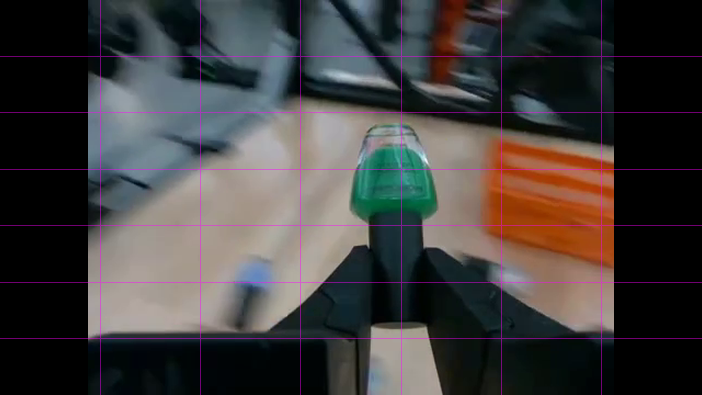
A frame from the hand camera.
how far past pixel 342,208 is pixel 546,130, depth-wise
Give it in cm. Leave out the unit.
16.2
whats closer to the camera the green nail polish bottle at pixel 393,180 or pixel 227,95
green nail polish bottle at pixel 393,180
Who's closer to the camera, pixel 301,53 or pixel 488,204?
pixel 488,204
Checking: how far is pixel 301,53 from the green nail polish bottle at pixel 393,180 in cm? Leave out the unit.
57.9
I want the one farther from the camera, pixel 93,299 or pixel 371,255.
pixel 93,299
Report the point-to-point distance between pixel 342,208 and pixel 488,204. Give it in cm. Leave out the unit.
15.4
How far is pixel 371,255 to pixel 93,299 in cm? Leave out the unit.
28.7
